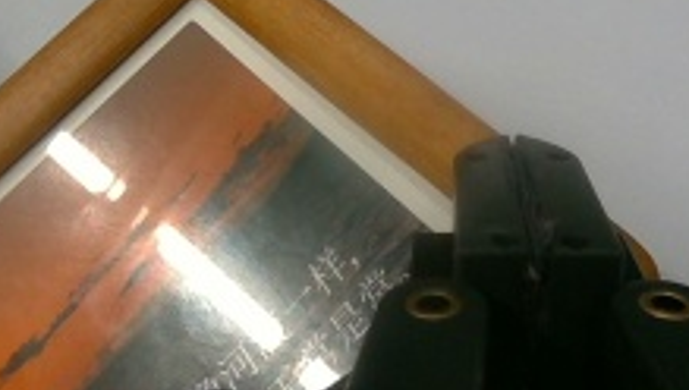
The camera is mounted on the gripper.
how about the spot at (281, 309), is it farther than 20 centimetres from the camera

No.

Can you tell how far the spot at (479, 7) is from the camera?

Looks like 21.3 centimetres.

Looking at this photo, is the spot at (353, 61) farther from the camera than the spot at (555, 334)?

Yes.

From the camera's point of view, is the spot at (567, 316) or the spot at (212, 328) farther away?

Farther: the spot at (212, 328)

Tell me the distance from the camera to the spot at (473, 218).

Maybe 8.0 centimetres.

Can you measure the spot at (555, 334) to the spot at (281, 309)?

3.9 centimetres or so.

